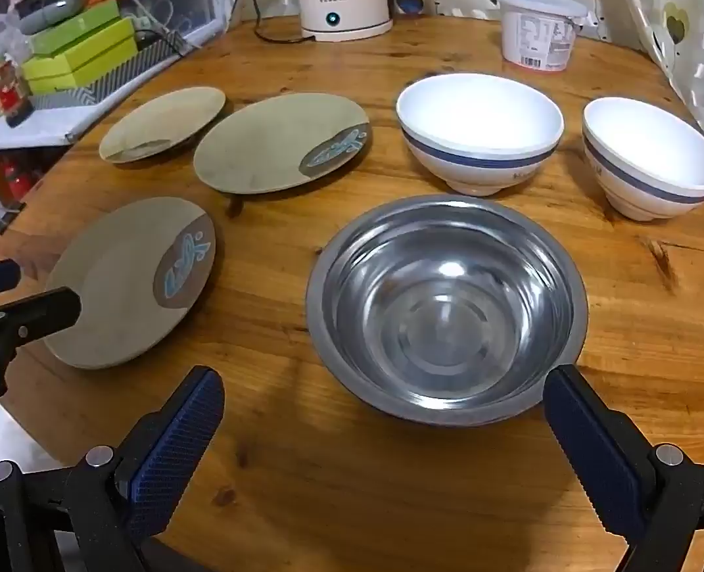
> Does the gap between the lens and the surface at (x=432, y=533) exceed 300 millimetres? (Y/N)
N
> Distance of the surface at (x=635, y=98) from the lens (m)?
Estimated at 0.36 metres.
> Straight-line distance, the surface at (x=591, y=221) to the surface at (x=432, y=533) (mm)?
Looks like 222 millimetres.
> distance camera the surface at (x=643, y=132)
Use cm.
About 24 centimetres from the camera.
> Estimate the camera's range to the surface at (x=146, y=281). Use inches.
Maybe 10 inches.
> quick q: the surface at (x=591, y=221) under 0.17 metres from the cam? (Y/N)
N
